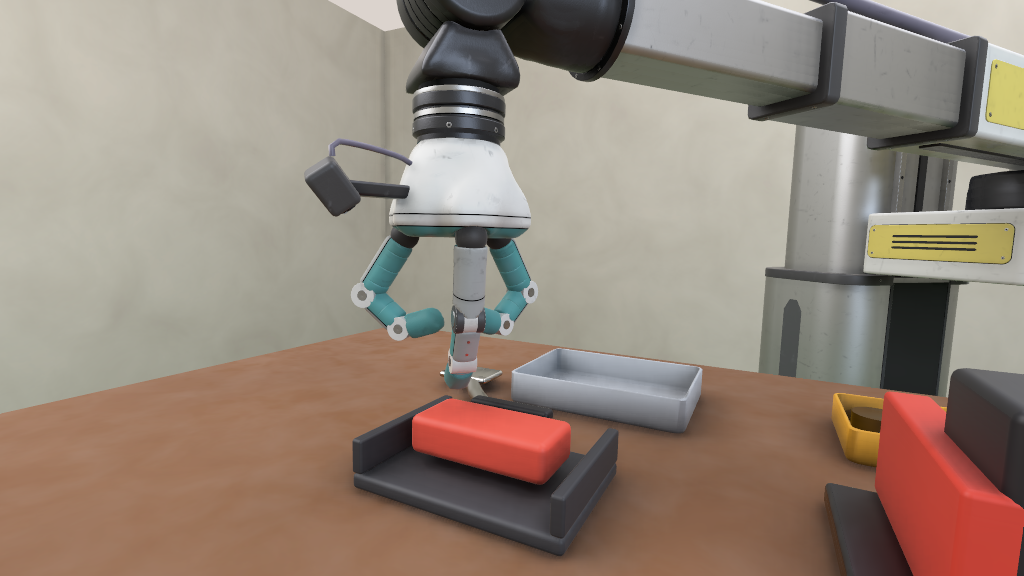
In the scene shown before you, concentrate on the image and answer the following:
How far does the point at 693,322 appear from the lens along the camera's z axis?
9.060ft

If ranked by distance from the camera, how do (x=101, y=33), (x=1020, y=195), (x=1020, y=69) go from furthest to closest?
(x=101, y=33) → (x=1020, y=195) → (x=1020, y=69)

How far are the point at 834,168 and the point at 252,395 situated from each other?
2.927 ft

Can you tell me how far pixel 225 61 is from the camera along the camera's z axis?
8.409 ft

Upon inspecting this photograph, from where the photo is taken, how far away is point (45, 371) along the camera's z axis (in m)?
2.001

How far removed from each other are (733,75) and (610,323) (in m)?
2.666

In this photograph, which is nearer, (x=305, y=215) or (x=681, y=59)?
(x=681, y=59)

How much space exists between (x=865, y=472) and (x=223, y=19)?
10.436ft

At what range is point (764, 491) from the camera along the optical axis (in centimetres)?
31.3

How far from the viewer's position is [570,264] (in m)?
3.068

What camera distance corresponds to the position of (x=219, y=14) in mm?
2519

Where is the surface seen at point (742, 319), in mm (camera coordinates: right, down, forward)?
(1238, 169, 2645)

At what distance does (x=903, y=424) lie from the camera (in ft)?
0.791

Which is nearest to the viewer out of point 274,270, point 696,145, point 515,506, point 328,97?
point 515,506

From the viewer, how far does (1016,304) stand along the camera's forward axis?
2142mm

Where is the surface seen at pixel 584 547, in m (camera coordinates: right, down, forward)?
(0.037, 0.133, 0.252)

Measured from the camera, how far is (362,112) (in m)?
3.435

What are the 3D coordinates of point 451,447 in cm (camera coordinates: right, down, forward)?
(-3.7, 9.8, 30.2)

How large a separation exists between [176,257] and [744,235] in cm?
288.6

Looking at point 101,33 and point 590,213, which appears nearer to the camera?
point 101,33

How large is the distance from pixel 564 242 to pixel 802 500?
280.5 centimetres

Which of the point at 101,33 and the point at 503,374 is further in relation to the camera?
the point at 101,33

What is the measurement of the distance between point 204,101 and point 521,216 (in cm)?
282.3
